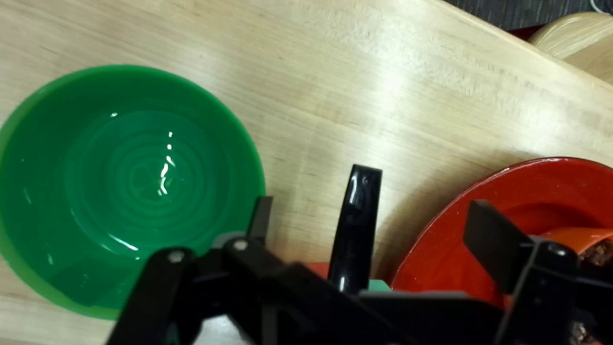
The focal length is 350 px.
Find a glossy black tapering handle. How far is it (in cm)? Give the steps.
Position in the image: (354, 240)
Edges: (337, 227), (374, 232)
Apparent span = sqrt((374 - 337)^2 + (232 - 227)^2) = 37 px
Physical span: about 1.8 cm
Distance from the camera = focal length * physical span / apparent span = 350 * 1.8 / 37 = 17.0 cm
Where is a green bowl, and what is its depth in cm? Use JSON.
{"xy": [132, 174], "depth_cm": 20.1}
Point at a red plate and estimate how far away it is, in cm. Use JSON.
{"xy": [550, 192], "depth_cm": 25.5}
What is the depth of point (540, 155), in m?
0.270
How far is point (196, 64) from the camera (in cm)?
21.1
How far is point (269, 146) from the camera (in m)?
0.228
